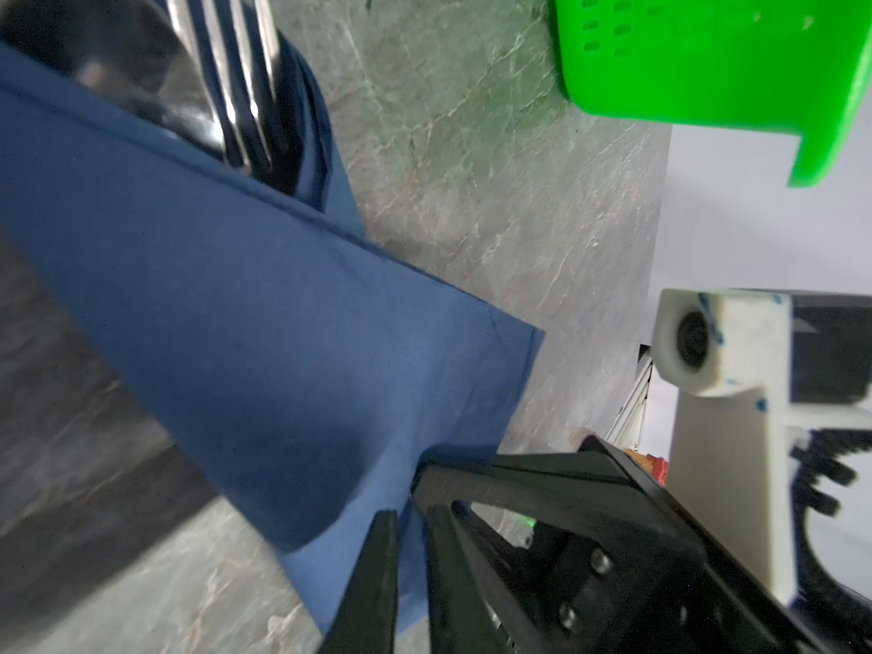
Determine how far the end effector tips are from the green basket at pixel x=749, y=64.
approximately 17.1 centimetres
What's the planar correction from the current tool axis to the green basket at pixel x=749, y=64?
11.2 centimetres to the right / 10.4 centimetres up
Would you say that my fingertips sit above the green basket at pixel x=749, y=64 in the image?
no
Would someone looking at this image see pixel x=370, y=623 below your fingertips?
yes
